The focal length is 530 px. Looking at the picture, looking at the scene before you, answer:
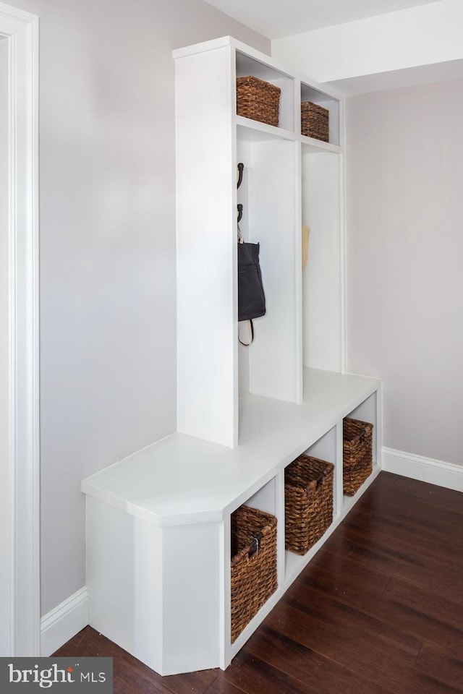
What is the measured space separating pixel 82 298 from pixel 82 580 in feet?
3.44

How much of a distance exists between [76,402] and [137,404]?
0.33 m

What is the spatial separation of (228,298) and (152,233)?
1.34 feet

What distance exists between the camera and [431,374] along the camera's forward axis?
3.03m

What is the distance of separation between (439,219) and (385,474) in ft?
4.95

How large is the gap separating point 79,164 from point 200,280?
67 centimetres

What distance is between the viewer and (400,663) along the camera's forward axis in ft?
5.88

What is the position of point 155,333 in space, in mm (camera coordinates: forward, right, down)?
(2234, -318, -56)

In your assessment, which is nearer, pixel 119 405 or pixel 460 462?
pixel 119 405

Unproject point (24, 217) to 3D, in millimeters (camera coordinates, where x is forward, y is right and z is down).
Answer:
(1650, -643, -403)

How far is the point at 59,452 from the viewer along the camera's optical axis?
6.05 ft

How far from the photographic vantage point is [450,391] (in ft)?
9.73

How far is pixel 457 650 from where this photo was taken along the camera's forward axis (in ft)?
6.05

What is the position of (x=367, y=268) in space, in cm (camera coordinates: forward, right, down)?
(318, 81, -47)

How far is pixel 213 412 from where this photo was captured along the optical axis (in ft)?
7.46

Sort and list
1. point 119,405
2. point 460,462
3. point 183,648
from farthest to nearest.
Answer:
1. point 460,462
2. point 119,405
3. point 183,648

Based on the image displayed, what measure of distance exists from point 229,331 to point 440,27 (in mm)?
1770

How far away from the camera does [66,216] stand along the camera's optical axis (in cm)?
180

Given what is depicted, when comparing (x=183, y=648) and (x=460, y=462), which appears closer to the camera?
(x=183, y=648)

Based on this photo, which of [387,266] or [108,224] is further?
[387,266]

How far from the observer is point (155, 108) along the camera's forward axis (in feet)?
7.00

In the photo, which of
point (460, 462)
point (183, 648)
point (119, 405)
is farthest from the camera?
point (460, 462)

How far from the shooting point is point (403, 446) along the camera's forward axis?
317 centimetres
